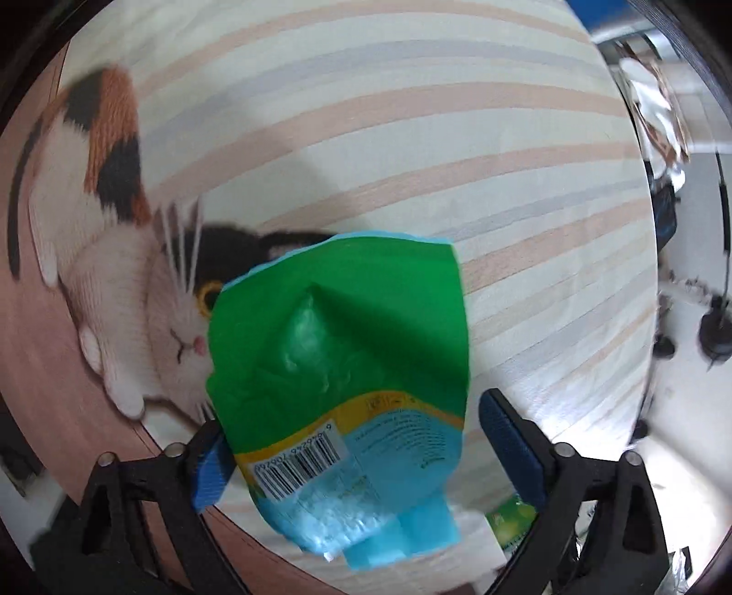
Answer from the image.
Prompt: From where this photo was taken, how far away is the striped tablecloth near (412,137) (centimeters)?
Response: Depth: 15.6 cm.

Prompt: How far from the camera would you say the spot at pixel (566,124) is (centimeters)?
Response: 17.1 cm from the camera.

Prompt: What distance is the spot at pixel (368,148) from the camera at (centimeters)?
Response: Looks like 15.3 cm.

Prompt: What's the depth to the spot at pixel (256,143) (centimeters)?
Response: It's 13.9 cm away.

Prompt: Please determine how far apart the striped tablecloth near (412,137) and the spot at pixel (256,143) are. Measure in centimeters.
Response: Estimated: 9.8 cm.

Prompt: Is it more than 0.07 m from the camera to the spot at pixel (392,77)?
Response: Yes.

